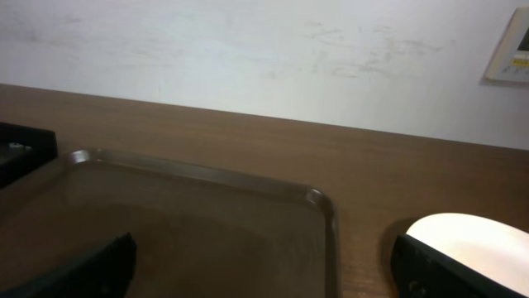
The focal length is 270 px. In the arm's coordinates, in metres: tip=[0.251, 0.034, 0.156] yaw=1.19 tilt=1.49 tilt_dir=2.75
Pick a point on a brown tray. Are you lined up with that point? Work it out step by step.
Brown tray: pixel (232, 230)
Spot straight below the gripper: below the image
Offset right in the image ≈ -0.025 m
Offset up in the image ≈ 0.165 m
Image right, in the arm's axes = (cos(yaw), sin(yaw)) = (cos(1.19), sin(1.19)) = (0.372, 0.928)
Image up, in the arm's axes = (-sin(yaw), cos(yaw)) = (-0.928, 0.372)
Move = offset right × image right + offset up × image up = -0.025 × (0.372, 0.928) + 0.165 × (-0.928, 0.372) = (-0.162, 0.038) m
Goal = tip + move = (0.251, 0.034) + (-0.162, 0.038) = (0.089, 0.072) m
Length of the move = √((-0.162)² + 0.038²) = 0.166 m
Lined up (within 0.02 m)? 0.166 ≥ 0.02, so no
